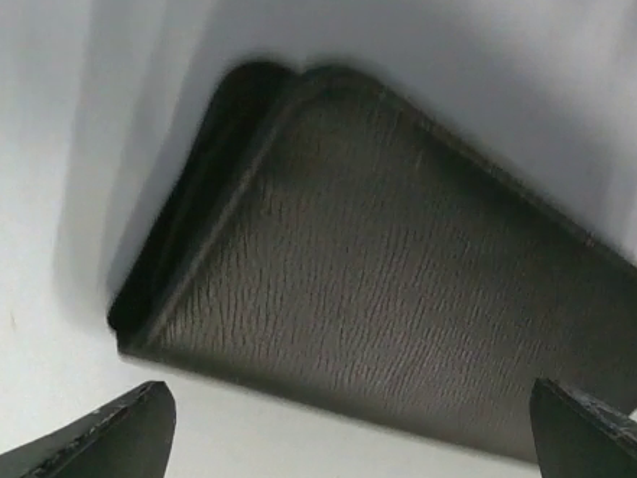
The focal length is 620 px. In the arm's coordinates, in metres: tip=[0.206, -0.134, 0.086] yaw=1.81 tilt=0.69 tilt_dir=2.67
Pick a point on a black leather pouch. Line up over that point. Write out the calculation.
Black leather pouch: pixel (363, 280)
Going straight down, the gripper lands at: (279, 332)
Offset right in the picture ~ 0.025 m
Offset up in the picture ~ 0.013 m
Picture right, in the arm's axes = (cos(yaw), sin(yaw)) = (cos(1.81), sin(1.81)) = (-0.237, 0.972)
Picture up, in the arm's axes = (-sin(yaw), cos(yaw)) = (-0.972, -0.237)
Move = offset right * picture right + offset up * picture up = 0.025 * (-0.237, 0.972) + 0.013 * (-0.972, -0.237) = (-0.019, 0.021) m
New position = tip + move = (0.206, -0.134) + (-0.019, 0.021) = (0.187, -0.113) m
Distance to move = sqrt((-0.019)**2 + 0.021**2) = 0.028 m
Lined up already (within 0.02 m)? 0.028 >= 0.02, so no
